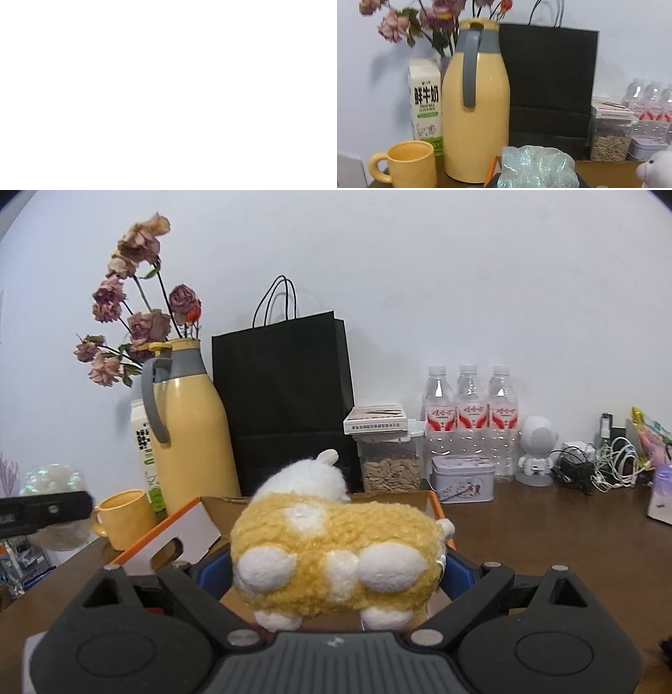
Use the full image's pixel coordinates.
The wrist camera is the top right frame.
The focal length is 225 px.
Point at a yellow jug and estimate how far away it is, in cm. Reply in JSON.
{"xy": [476, 114], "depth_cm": 38.0}
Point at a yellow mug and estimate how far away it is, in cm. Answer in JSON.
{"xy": [410, 172], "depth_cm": 33.0}
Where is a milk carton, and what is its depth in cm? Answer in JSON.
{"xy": [425, 106], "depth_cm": 46.3}
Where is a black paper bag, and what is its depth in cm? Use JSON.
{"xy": [551, 91], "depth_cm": 52.3}
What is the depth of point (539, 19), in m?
0.575
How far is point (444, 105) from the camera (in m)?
0.392
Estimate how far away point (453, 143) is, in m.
0.398
